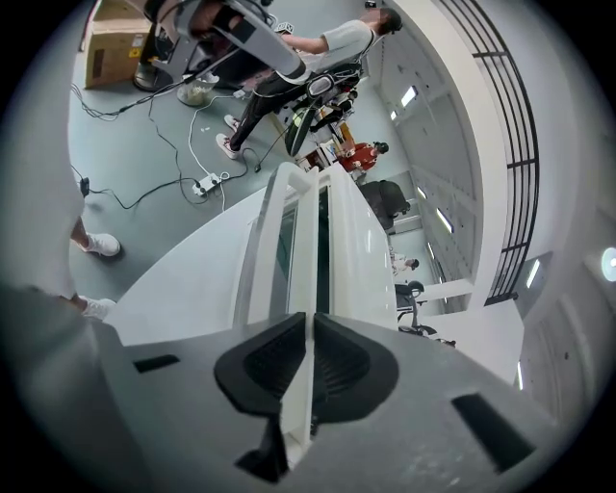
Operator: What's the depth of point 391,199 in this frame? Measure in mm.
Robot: Point 391,199 sits about 1021 mm away.
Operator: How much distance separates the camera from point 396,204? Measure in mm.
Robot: Estimated at 991 mm.
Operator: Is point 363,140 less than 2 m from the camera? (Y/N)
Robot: N.
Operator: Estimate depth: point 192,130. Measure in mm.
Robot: It's about 874 mm away.
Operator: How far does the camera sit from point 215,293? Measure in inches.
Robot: It's roughly 10.0 in from the lens.
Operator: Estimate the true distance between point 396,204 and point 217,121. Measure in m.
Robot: 1.849 m or so.
